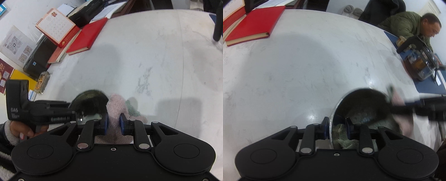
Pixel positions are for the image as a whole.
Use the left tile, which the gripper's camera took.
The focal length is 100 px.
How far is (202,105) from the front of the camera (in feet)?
0.47

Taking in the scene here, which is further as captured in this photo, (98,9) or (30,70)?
(98,9)

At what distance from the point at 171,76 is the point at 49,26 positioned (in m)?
0.65

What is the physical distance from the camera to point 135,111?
0.21 metres

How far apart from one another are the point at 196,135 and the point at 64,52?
0.67 metres

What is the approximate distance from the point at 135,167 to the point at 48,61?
30.83 inches

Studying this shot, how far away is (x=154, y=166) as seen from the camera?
1.55 inches

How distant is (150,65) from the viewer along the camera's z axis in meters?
0.24

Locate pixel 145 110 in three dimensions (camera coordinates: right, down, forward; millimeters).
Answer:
(66, 38, 204)

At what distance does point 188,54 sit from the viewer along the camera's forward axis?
0.20 m

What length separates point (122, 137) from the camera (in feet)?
0.41

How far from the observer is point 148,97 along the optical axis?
212 millimetres

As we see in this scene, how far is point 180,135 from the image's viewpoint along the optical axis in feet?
0.20

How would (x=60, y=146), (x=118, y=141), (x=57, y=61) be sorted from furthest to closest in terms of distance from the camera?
(x=57, y=61), (x=118, y=141), (x=60, y=146)

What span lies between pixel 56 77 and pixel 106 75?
342 millimetres

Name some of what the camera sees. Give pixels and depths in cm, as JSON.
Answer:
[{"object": "pink cloth", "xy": [115, 107], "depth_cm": 13.9}]

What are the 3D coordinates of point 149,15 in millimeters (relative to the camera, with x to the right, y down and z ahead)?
(156, -329, 335)

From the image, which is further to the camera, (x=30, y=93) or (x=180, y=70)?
(x=30, y=93)
